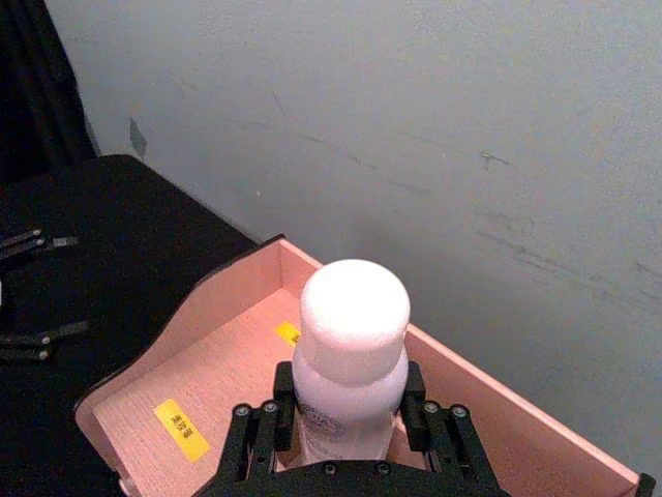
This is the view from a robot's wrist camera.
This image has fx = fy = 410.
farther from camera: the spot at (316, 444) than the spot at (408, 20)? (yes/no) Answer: No
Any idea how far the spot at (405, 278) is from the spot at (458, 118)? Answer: I'd say 16.4 cm.
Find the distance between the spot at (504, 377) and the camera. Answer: 36.1 cm or so.
